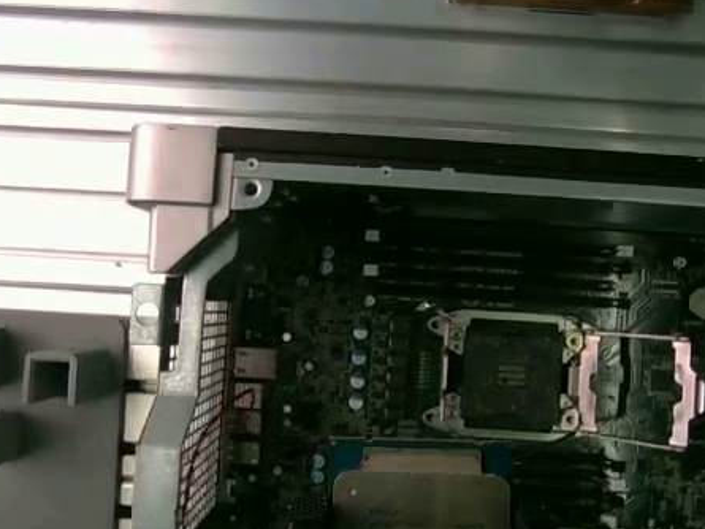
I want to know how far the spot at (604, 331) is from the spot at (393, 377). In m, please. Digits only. 0.127
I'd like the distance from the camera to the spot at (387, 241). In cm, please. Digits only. 37.7
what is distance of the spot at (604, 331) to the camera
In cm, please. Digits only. 36.3
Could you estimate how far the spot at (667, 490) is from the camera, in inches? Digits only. 14.3
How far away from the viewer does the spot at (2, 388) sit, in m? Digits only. 0.403
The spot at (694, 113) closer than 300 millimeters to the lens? no
